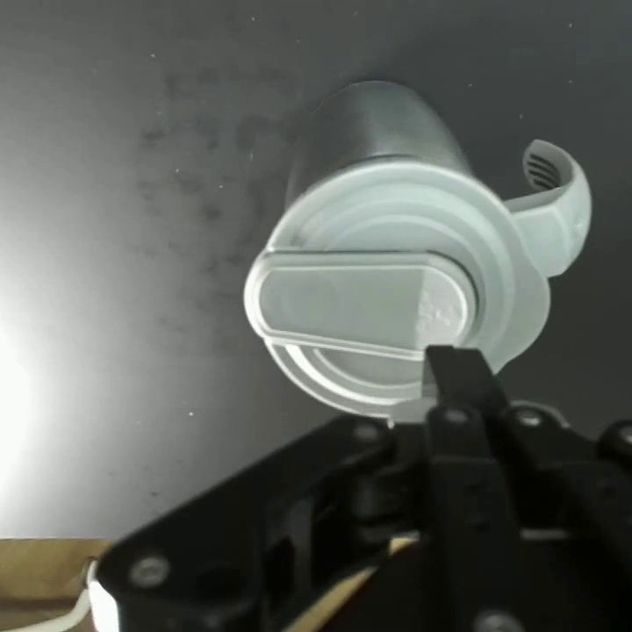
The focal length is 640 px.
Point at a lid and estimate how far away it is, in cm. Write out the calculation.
Location: (393, 270)
Opposite edges: (270, 352), (510, 219)
Apparent span = √((510 - 270)² + (352 - 219)²) = 274 px
Actual span ≈ 8.5 cm
Depth = focal length · actual span / apparent span = 640 · 8.5 / 274 = 19.9 cm
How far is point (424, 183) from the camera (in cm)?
18.8
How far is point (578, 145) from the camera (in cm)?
41.7
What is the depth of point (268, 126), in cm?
41.3
